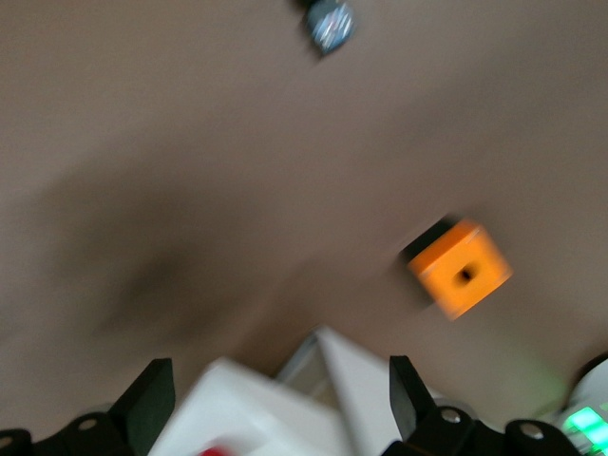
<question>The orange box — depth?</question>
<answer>40.2 cm.</answer>
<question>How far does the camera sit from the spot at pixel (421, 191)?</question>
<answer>43.7 cm.</answer>
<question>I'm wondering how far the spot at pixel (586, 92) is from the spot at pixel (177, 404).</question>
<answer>63.3 cm.</answer>
